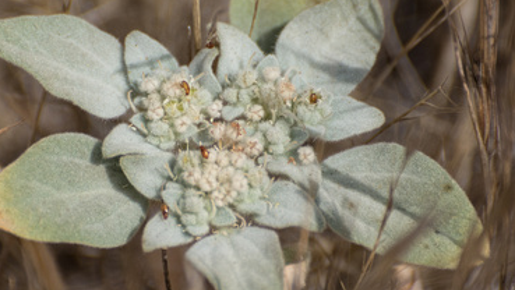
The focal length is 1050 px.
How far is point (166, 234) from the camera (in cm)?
19.9
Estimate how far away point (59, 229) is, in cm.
19.9
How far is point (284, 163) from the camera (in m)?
0.210
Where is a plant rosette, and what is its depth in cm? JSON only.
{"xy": [221, 149], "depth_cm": 20.7}
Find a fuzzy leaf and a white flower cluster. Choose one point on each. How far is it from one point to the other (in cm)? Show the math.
Fuzzy leaf: at (64, 195), depth ~ 20.3 cm
White flower cluster: at (226, 135), depth ~ 20.6 cm
Offset across the image ~ 3.4 cm
Depth offset = 20.6 - 20.3 = 0.3 cm
Total distance = sqrt(offset across the image**2 + depth offset**2) = sqrt(3.4**2 + 0.3**2) = 3.4 cm
